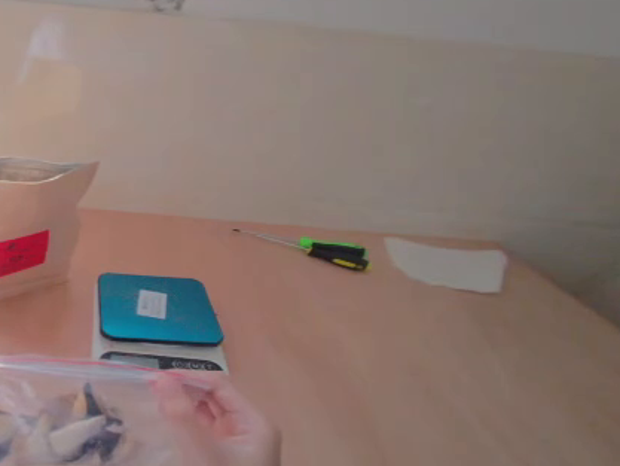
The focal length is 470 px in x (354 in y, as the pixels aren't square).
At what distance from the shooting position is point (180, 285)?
561mm

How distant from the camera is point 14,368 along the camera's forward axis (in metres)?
0.235

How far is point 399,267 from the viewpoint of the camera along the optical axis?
0.833m

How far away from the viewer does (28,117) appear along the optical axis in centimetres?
71.1

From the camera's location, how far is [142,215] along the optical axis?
752 mm

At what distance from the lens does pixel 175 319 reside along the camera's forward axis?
1.652 ft

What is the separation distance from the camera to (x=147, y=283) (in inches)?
21.44

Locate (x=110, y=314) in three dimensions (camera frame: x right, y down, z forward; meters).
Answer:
(-0.192, 0.116, 0.474)

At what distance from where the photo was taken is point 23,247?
1.302ft

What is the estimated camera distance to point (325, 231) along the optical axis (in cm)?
88.1
